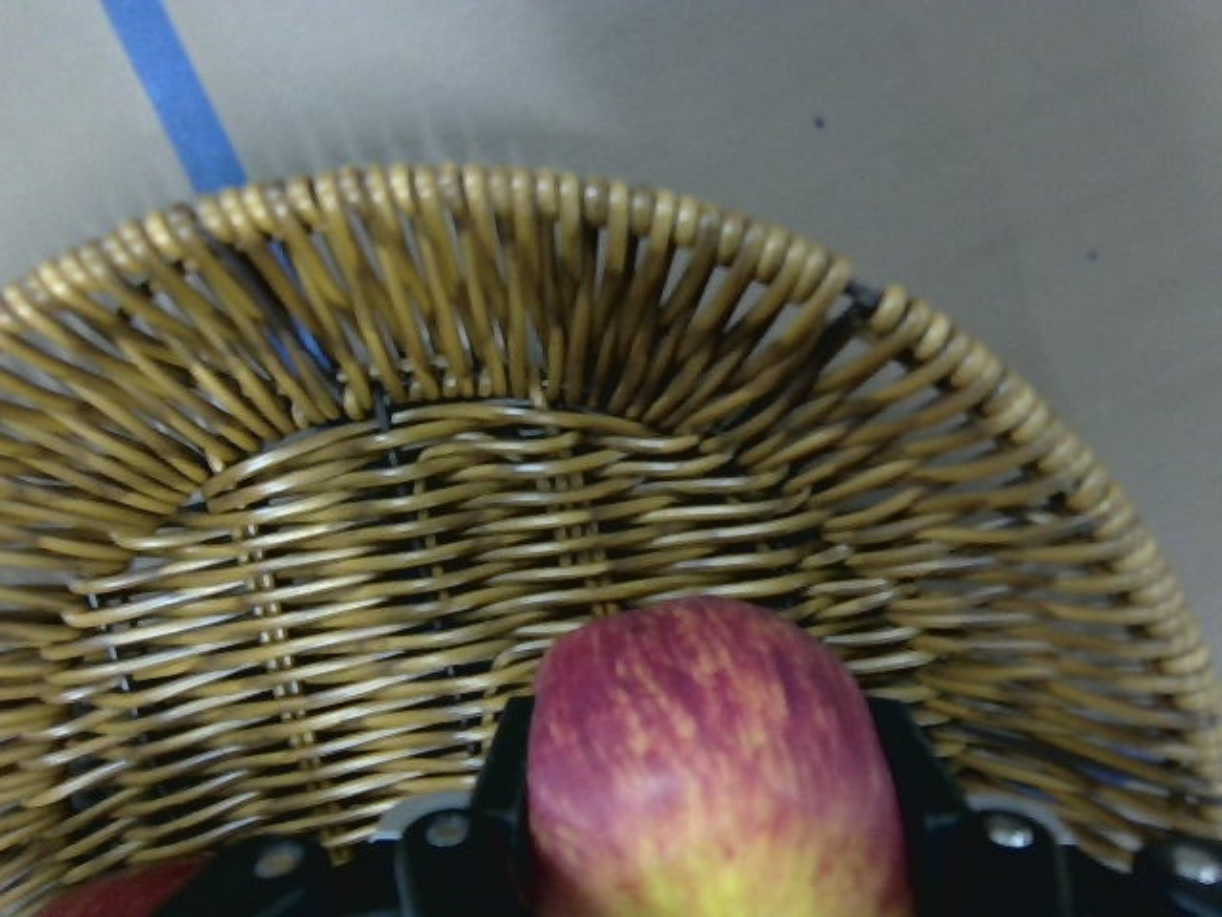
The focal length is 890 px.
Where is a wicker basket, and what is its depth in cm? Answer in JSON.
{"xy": [350, 430], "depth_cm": 17.1}
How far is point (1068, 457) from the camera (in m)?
0.140
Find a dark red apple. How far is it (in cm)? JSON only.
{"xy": [711, 778], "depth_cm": 10.9}
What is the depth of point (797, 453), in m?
0.167
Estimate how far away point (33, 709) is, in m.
0.176
